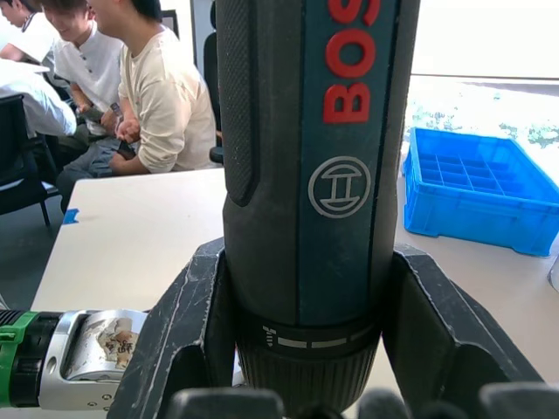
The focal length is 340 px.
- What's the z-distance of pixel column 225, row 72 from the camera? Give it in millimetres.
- About 62 millimetres
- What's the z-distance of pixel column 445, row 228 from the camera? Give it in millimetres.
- About 469 millimetres
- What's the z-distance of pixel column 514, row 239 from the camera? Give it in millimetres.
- About 451 millimetres
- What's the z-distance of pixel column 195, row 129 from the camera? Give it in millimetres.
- About 1092 millimetres
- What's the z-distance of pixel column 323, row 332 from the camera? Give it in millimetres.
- About 71 millimetres
